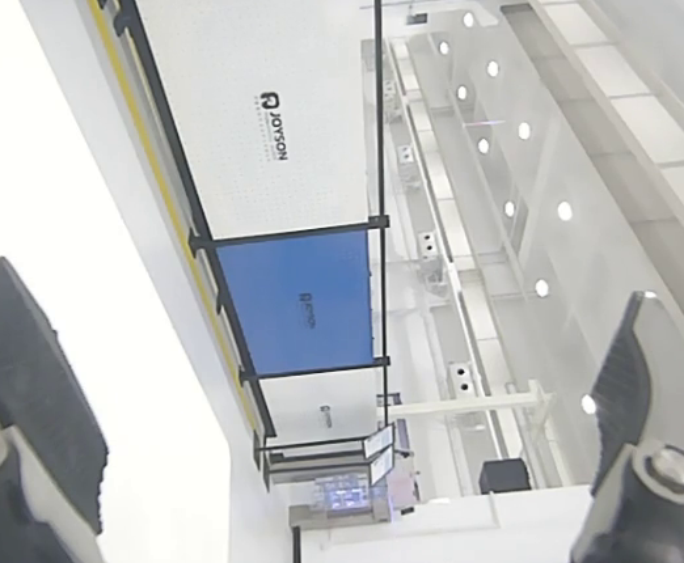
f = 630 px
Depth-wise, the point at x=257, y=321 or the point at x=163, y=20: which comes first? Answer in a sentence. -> In the comparison between the point at x=257, y=321 and the point at x=163, y=20, the closer to the camera is the point at x=163, y=20.
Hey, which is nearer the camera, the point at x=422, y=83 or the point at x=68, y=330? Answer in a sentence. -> Looking at the point at x=422, y=83 and the point at x=68, y=330, the camera sits closer to the point at x=68, y=330.
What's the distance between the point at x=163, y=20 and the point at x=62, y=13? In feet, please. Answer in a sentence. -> The distance from the point at x=163, y=20 to the point at x=62, y=13 is 1.4 feet.
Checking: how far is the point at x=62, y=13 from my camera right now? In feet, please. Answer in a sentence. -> From the lens, the point at x=62, y=13 is about 6.2 feet away.
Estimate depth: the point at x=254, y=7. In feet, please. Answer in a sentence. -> The point at x=254, y=7 is at a depth of 7.2 feet.
